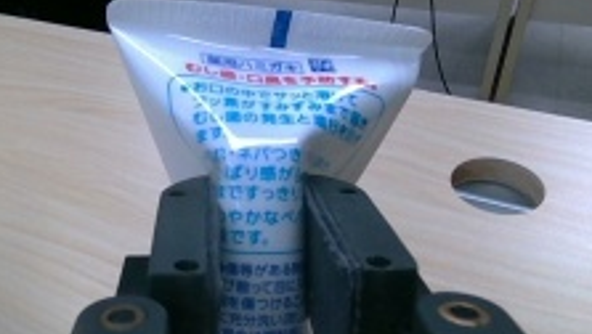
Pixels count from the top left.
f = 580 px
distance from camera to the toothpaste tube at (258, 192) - 9 cm
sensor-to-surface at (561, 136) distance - 39 cm
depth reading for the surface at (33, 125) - 41 cm
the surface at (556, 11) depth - 148 cm
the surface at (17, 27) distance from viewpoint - 54 cm
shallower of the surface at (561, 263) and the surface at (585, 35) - the surface at (561, 263)
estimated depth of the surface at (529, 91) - 162 cm
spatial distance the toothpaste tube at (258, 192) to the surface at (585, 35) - 159 cm
